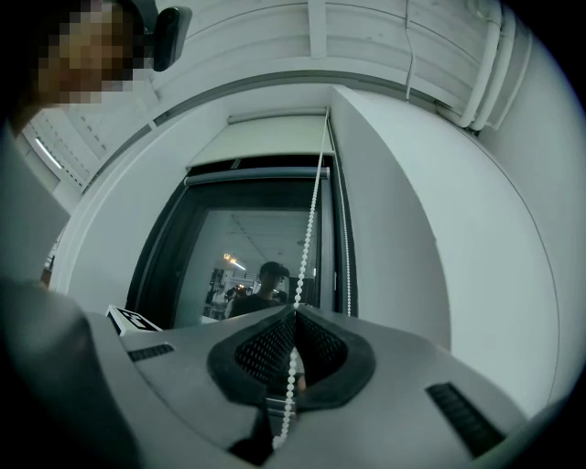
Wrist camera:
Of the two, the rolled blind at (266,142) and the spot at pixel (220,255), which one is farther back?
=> rolled blind at (266,142)
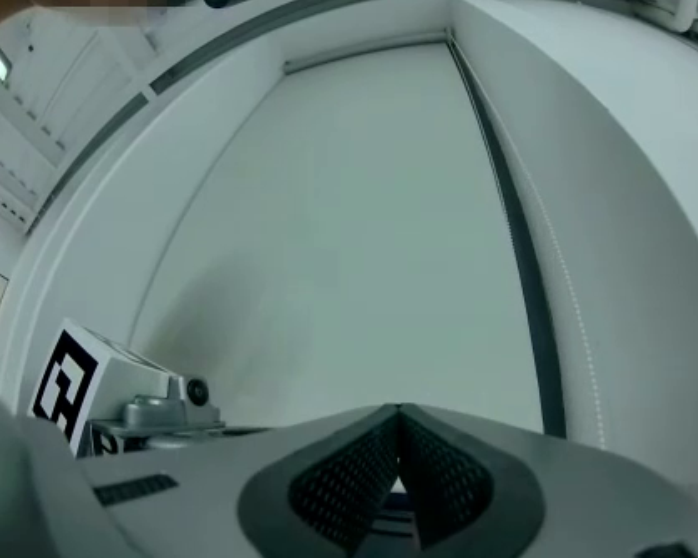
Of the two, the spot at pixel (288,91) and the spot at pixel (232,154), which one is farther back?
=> spot at pixel (288,91)
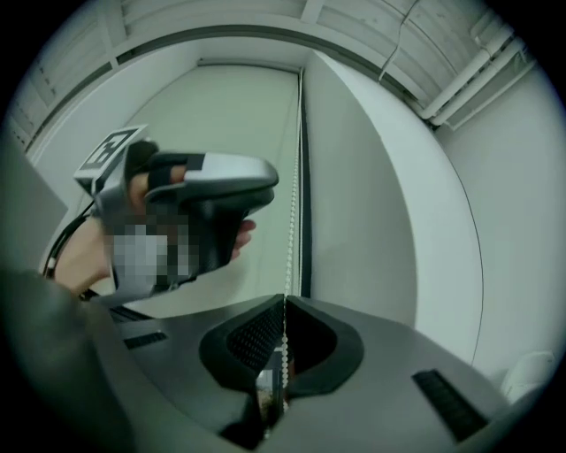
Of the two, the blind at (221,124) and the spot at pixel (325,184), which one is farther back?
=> blind at (221,124)
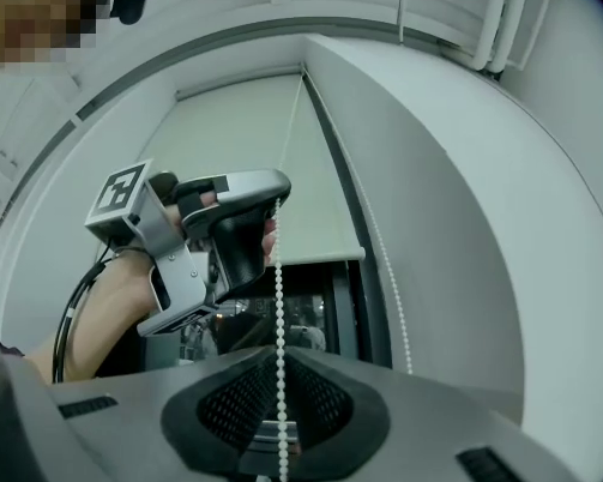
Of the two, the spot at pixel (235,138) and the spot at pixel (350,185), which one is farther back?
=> spot at pixel (235,138)
